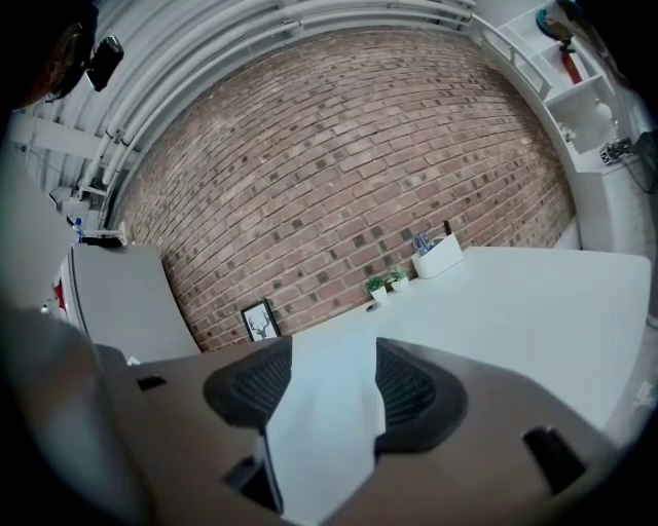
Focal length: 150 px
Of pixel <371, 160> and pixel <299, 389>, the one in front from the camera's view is pixel <299, 389>.
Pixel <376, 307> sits 50.9 cm from the camera.
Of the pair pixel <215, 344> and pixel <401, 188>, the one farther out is pixel <215, 344>.
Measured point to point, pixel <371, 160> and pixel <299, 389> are 79.9 cm apart.
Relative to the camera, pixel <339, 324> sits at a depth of 53.2 cm.
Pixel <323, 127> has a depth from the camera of 57.0 cm.
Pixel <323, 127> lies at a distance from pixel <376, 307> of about 78.9 cm.
